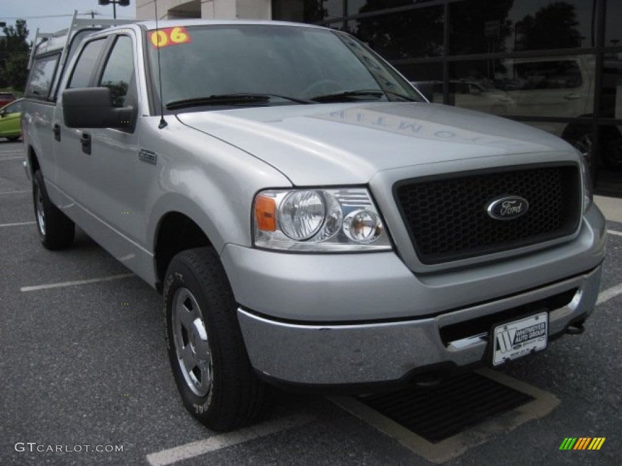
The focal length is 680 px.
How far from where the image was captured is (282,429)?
2998 mm

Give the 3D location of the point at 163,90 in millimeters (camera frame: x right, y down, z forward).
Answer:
(-768, -743, 3523)

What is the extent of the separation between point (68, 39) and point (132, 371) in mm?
3893

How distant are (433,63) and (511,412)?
9.26m

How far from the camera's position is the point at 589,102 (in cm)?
899

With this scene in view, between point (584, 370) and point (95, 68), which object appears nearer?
point (584, 370)

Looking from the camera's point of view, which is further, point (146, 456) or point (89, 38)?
point (89, 38)

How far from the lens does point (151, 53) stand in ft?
12.2

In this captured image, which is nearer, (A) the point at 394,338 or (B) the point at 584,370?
(A) the point at 394,338

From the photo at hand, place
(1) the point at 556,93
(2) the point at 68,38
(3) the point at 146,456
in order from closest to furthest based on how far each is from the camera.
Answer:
(3) the point at 146,456 < (2) the point at 68,38 < (1) the point at 556,93

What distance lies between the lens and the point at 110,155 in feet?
12.8

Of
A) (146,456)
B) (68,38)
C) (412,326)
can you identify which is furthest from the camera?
(68,38)

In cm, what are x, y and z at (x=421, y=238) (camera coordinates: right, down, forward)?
(41, 2, 248)

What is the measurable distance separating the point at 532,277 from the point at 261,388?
1.17 meters

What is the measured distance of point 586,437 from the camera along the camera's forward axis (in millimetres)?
2883

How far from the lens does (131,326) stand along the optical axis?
436 cm

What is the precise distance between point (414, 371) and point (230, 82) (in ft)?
6.38

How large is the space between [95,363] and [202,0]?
16.1 m

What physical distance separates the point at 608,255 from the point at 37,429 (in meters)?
4.56

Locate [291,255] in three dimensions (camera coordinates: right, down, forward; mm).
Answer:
(-70, 79, 2398)

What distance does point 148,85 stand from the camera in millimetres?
3559

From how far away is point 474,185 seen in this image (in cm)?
260

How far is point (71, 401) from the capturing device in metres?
3.31
